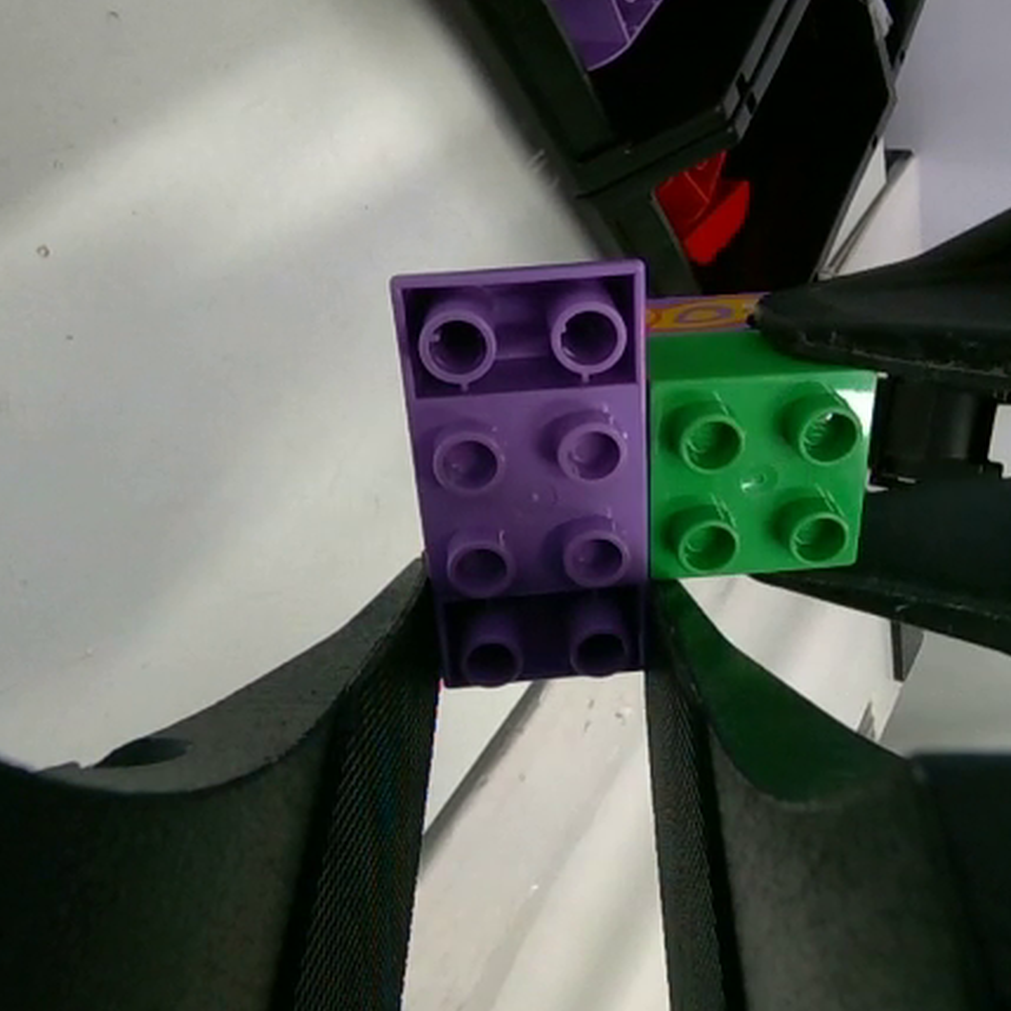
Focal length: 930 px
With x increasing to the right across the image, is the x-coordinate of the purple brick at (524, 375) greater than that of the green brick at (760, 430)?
No.
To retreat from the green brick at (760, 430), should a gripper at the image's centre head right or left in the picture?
Left.
